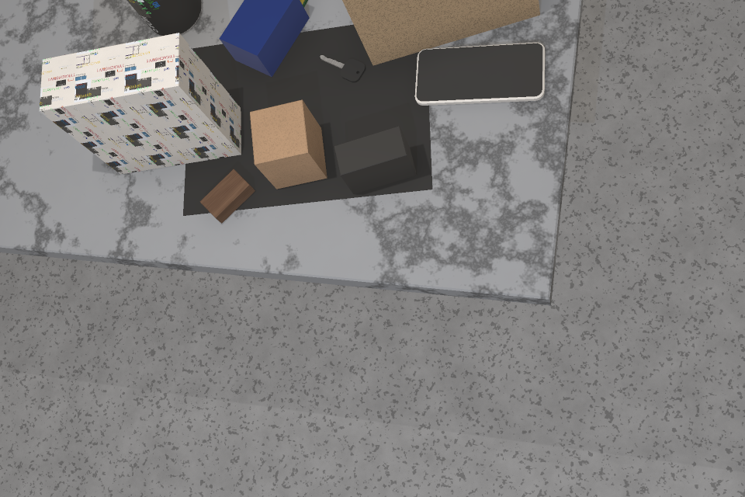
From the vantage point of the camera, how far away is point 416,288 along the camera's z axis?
3.215 ft

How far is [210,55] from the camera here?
1124 mm

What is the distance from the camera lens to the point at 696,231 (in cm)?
162.3

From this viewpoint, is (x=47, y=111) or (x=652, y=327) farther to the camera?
(x=652, y=327)

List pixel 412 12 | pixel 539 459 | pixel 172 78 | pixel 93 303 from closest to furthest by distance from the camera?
pixel 172 78 → pixel 412 12 → pixel 539 459 → pixel 93 303

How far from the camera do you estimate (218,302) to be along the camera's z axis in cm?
179.9

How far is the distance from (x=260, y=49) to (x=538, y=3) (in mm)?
320

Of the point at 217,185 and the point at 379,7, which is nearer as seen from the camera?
the point at 379,7

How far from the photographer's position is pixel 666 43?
174.6 cm

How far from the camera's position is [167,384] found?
177.1 cm

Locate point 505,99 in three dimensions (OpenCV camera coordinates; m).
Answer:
(0.147, -0.165, 1.005)

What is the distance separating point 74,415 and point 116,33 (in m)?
0.91

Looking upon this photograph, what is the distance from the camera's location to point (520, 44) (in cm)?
102.0

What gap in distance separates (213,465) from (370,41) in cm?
97.9

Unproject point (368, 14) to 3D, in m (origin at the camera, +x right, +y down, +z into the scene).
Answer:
(-0.005, -0.250, 0.970)

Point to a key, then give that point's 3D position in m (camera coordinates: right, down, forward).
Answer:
[348, 68], at (-0.029, -0.212, 1.069)

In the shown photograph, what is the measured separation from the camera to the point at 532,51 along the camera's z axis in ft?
3.33

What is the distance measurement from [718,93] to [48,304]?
1393 mm
